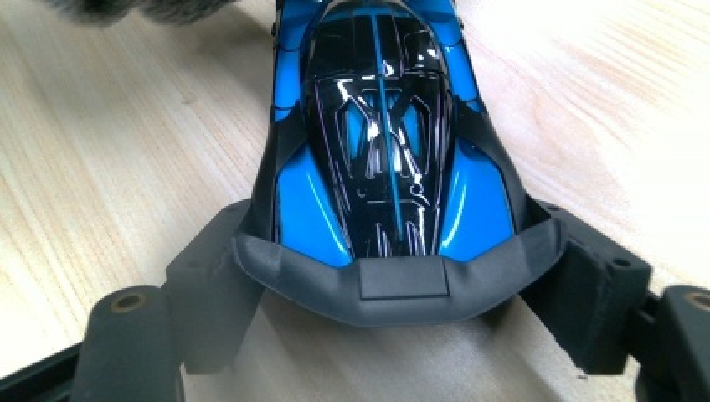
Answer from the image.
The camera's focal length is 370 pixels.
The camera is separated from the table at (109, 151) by 5.1 in.
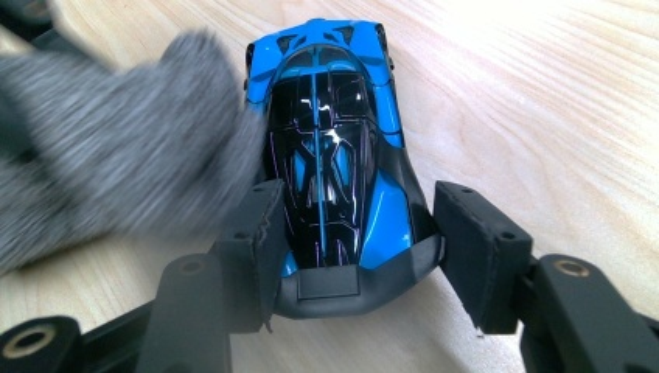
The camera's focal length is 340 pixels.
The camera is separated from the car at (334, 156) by 4.6 in.
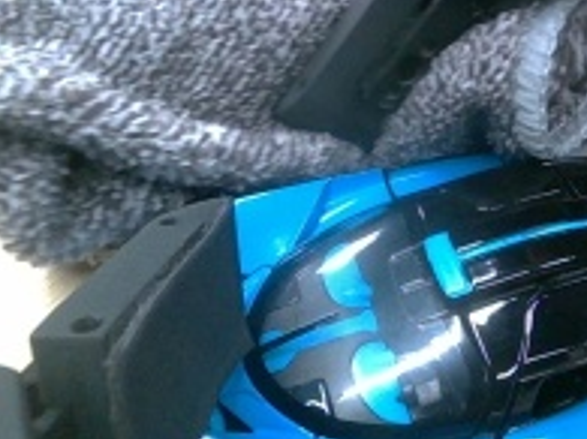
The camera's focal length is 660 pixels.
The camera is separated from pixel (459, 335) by 3.8 in.
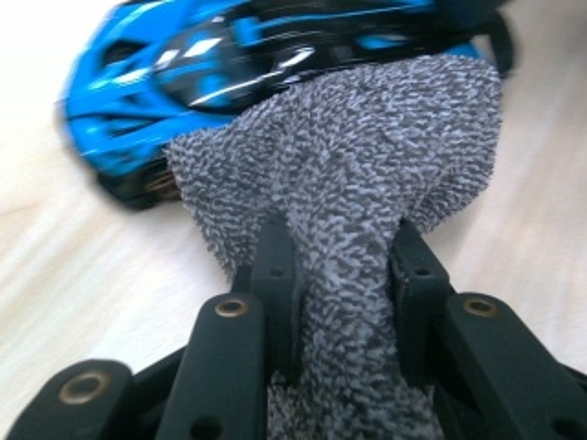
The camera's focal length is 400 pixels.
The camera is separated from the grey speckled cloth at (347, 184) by 3.1 in.
